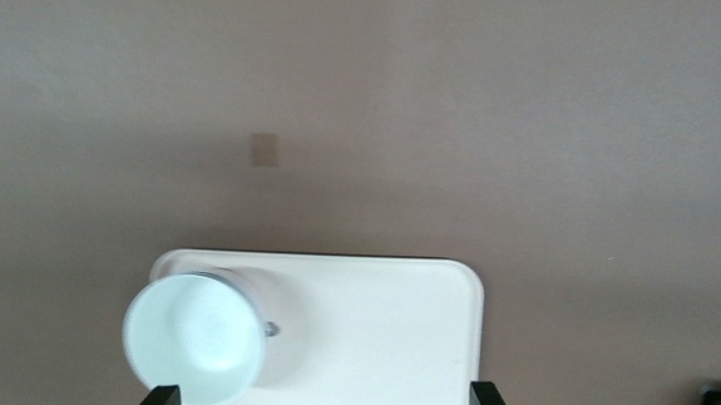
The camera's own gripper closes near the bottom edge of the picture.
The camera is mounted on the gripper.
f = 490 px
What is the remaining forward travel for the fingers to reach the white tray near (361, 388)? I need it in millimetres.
292 mm more.
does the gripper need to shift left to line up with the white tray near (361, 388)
no
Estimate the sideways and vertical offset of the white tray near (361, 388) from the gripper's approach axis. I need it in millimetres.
Move the gripper 13 mm to the right and 137 mm down.
